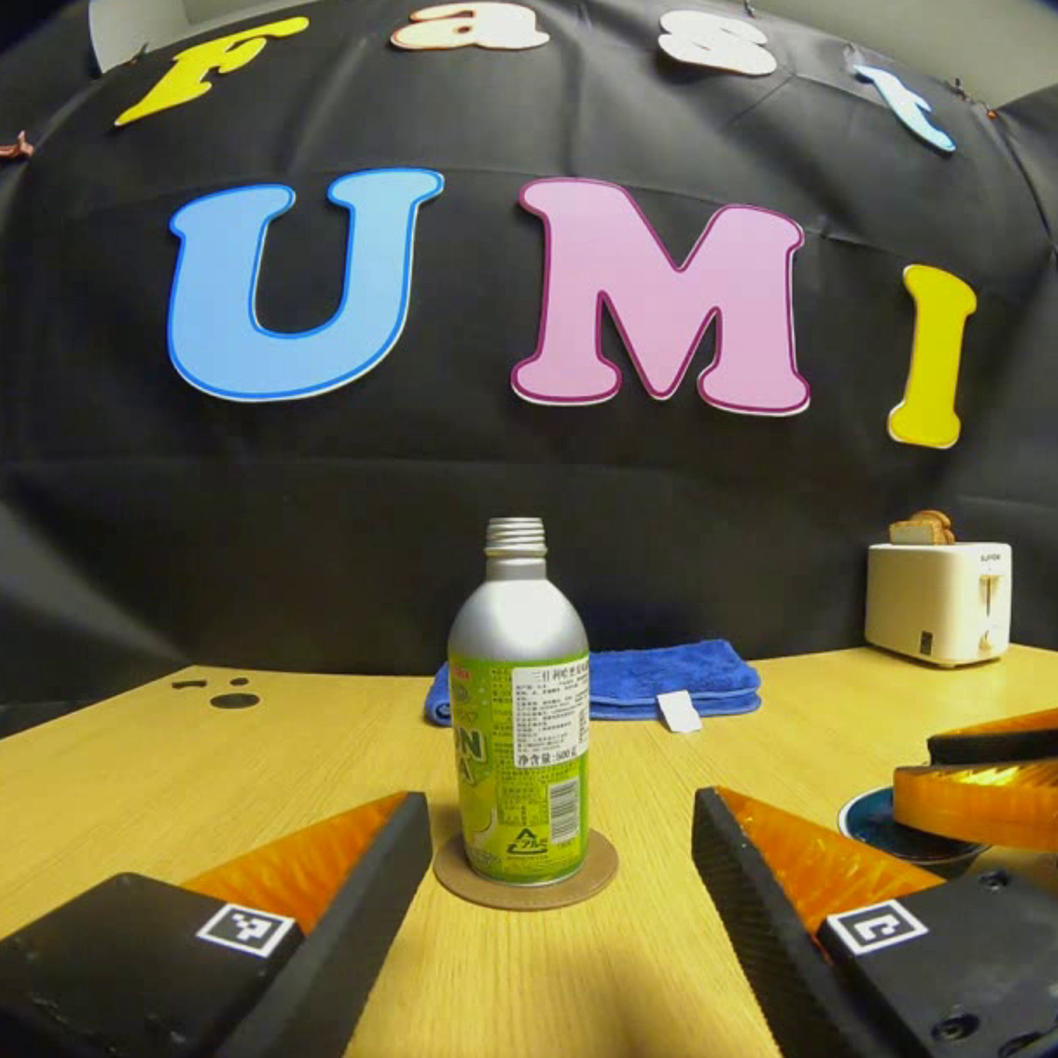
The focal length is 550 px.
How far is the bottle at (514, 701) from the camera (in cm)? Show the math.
Actual size: about 6.0 cm
Edges: (450, 701), (589, 701)
Apparent size = 589 - 450 = 139 px
Distance = focal length * actual size / apparent size = 550 * 6.0 / 139 = 23.7 cm
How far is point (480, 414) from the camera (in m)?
0.553
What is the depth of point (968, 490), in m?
0.675
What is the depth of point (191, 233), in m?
0.439
